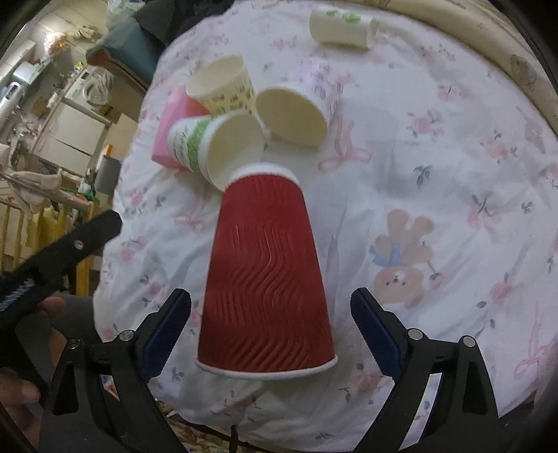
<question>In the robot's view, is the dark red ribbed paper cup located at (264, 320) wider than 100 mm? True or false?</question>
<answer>false</answer>
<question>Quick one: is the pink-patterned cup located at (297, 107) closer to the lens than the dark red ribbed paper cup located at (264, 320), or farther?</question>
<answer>farther</answer>
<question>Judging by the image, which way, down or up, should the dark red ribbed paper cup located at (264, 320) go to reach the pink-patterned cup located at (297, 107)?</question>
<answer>up</answer>
